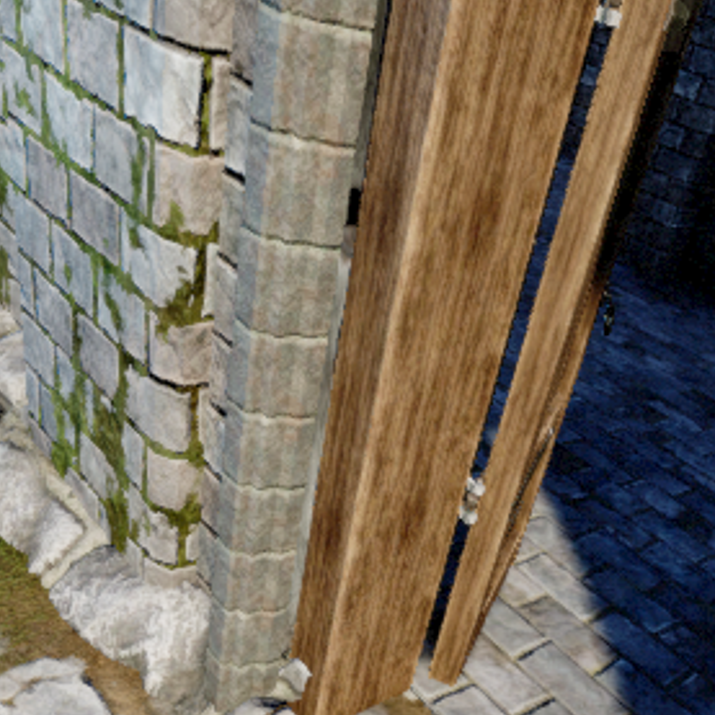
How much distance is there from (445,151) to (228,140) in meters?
0.56

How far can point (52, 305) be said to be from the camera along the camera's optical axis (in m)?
2.64

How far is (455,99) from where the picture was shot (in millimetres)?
1546

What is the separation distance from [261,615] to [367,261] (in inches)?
36.0

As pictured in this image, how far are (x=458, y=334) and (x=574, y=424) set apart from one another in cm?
258

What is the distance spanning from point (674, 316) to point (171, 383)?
16.5 ft

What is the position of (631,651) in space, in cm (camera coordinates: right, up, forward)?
(94, -101, 263)

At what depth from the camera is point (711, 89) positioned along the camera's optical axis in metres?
6.57

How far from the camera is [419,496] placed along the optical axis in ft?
6.50

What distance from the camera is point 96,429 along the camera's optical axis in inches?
99.7

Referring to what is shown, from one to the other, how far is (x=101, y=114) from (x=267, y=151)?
0.73 metres

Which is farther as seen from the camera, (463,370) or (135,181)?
(135,181)

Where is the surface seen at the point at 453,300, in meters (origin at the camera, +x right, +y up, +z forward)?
(0.21, 0.11, 1.76)

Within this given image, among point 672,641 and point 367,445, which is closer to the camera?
point 367,445

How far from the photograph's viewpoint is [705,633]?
2776mm

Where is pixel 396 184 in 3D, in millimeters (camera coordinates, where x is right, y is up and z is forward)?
(83, 305, 1630)

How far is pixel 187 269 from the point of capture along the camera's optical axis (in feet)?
6.63

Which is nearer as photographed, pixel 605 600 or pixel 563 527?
pixel 605 600

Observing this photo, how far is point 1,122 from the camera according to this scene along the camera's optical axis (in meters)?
3.34

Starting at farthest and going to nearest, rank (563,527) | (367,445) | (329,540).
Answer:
(563,527), (329,540), (367,445)

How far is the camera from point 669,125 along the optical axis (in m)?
6.88

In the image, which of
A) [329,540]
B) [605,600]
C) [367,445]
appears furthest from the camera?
[605,600]

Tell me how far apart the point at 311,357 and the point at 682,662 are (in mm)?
1820
